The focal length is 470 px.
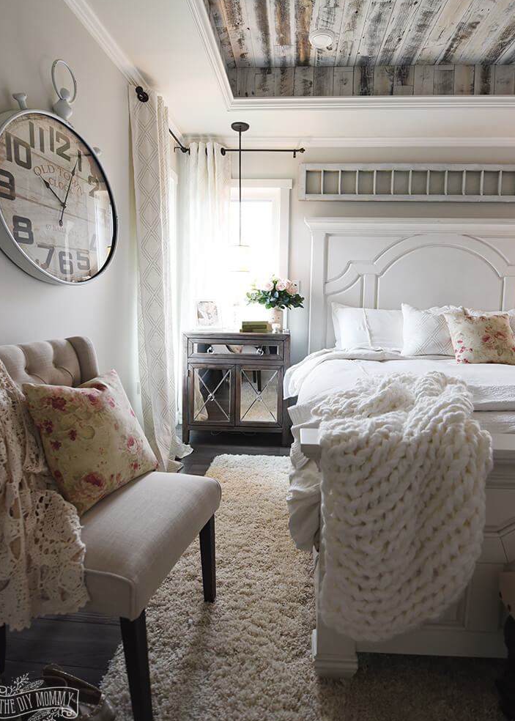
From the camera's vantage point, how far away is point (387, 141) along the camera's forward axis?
3.70 metres

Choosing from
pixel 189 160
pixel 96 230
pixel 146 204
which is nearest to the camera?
pixel 96 230

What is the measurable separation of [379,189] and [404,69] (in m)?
0.82

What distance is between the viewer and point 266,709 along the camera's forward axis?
1.25 meters

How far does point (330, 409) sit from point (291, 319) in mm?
2573

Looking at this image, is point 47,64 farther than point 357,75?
No

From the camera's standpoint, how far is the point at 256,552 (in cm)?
199

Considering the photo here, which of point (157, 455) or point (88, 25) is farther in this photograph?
point (157, 455)

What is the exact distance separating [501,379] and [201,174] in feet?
9.00

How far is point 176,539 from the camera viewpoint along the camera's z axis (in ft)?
4.24

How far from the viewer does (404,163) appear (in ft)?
12.2

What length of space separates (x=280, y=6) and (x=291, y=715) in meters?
3.25

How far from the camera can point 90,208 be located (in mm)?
2190

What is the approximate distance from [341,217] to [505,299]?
1450mm

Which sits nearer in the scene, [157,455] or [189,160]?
[157,455]

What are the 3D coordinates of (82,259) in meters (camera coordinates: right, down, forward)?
(-0.80, -0.47, 2.13)

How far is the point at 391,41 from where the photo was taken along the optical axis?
9.69 feet

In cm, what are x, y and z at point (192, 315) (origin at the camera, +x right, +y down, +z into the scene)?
(-54, -37, 382)

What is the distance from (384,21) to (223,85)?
1007 mm

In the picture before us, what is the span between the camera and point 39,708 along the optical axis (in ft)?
3.45

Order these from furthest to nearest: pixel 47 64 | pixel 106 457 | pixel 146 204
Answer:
pixel 146 204
pixel 47 64
pixel 106 457

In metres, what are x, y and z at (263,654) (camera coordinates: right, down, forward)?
(0.02, 0.90, 1.44)

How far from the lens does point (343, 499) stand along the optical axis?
1.12m
